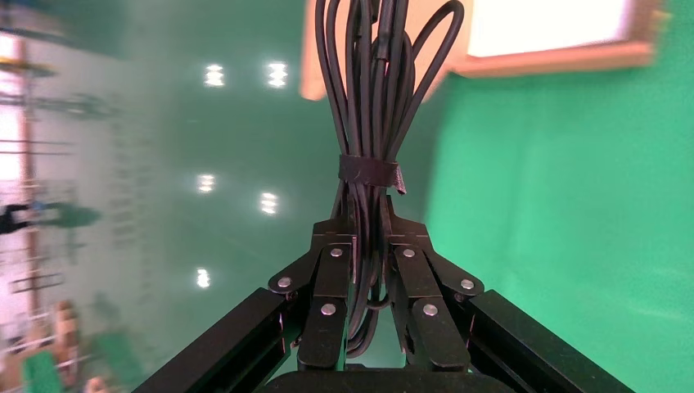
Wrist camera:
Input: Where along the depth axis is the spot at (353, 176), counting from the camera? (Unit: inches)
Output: Around 5.7 in.
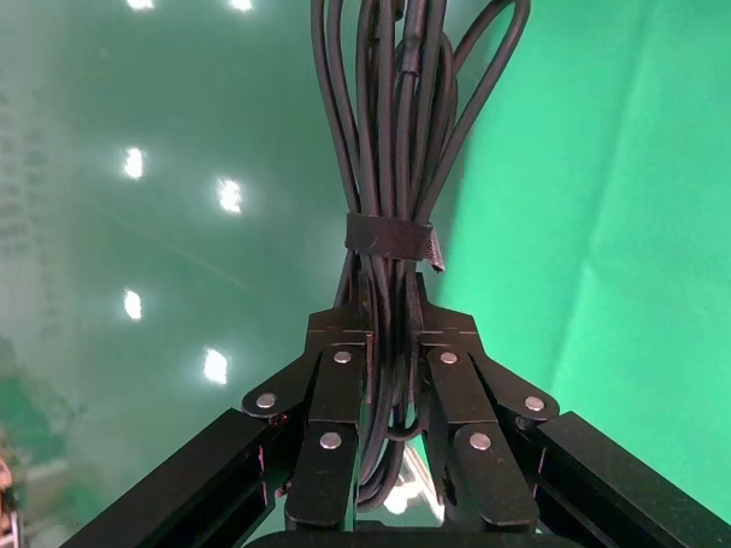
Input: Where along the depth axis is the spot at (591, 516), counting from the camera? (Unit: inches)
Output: Around 3.7 in.
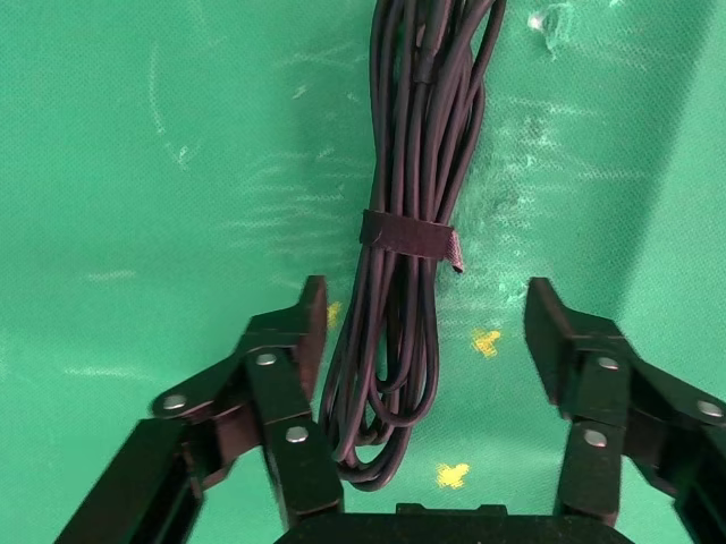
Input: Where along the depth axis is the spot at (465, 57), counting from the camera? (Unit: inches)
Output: Around 5.7 in.
